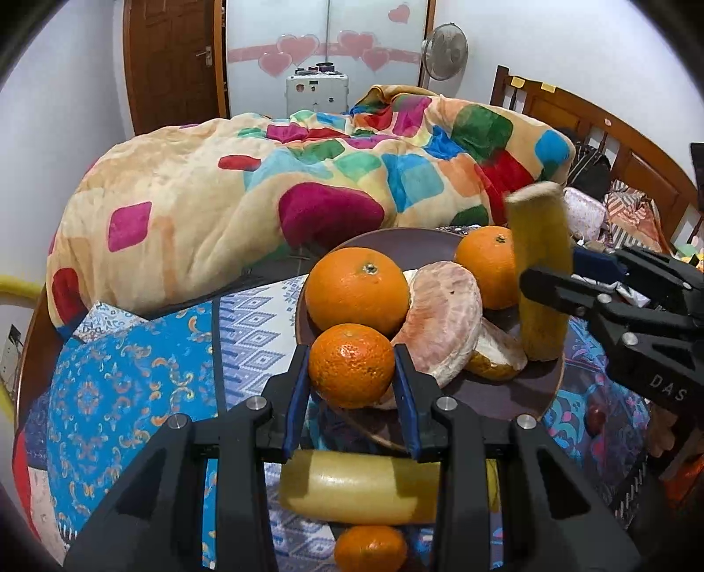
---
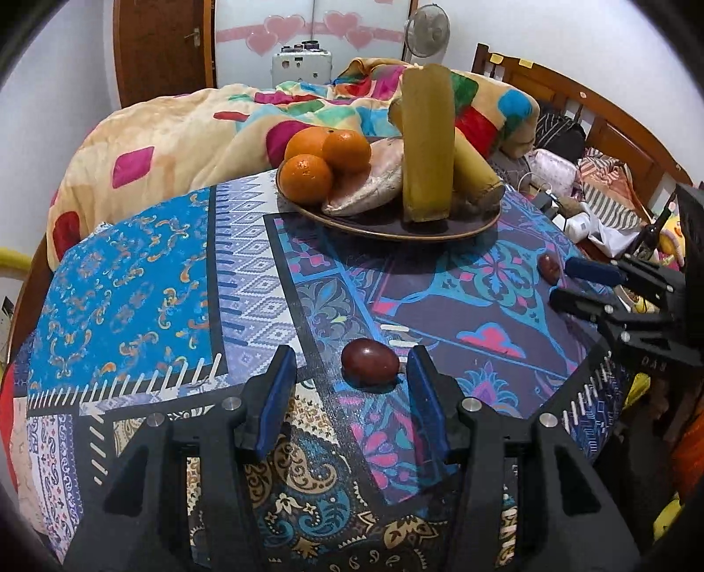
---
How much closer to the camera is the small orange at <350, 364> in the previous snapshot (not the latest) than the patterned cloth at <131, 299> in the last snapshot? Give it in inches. 1.6 inches.
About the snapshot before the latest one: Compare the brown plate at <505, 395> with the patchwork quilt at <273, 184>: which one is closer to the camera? The brown plate.
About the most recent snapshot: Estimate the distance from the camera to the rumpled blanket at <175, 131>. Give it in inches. 15.1 inches.
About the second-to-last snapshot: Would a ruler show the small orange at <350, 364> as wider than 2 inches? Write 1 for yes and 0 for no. 0
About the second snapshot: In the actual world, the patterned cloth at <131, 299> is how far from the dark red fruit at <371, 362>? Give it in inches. 6.4 inches.
